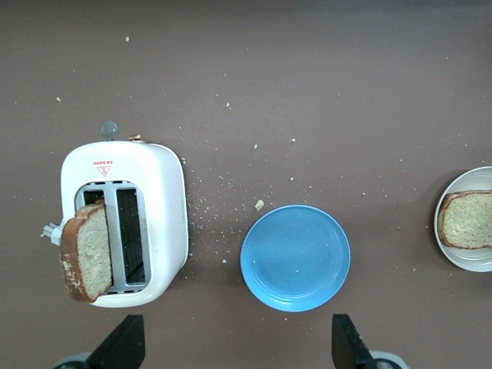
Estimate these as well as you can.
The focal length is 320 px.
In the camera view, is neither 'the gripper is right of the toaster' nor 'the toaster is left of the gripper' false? yes
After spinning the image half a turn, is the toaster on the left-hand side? no
